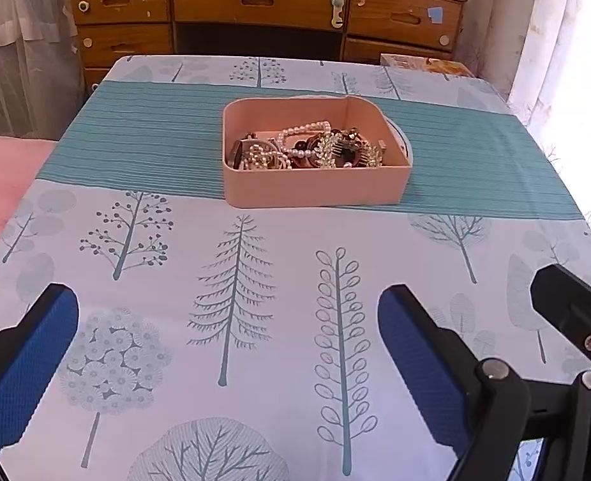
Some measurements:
How far off is the spot at (339, 136) from whoever took this picture? No need to be exact. roughly 405 millimetres
How far off is the spot at (444, 416) from whoever took this picture? No need to be exact. roughly 79 millimetres
How far off is the spot at (448, 352) from whoever took this picture? No need to be exact. roughly 87 millimetres
How far off is the spot at (510, 124) from whoever took this picture? No need to be exact. roughly 536 millimetres
How far off is the spot at (96, 194) from whoever took this picture? No need to be exact. roughly 356 millimetres
How far off is the spot at (144, 69) from whoever took this picture? No need to be exact. roughly 535 millimetres
